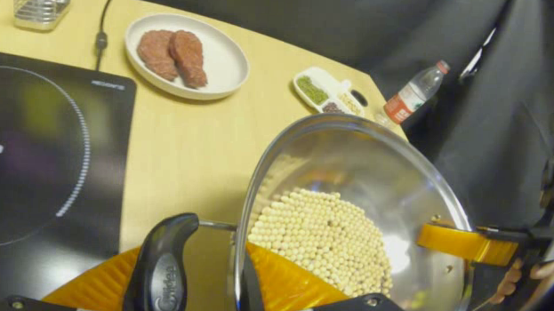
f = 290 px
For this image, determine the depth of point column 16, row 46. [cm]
26.0 cm
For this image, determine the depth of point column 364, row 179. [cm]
29.2 cm
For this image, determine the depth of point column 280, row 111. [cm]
50.8 cm
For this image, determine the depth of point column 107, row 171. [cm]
23.1 cm
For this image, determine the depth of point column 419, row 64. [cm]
95.5 cm
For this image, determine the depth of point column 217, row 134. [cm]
39.5 cm
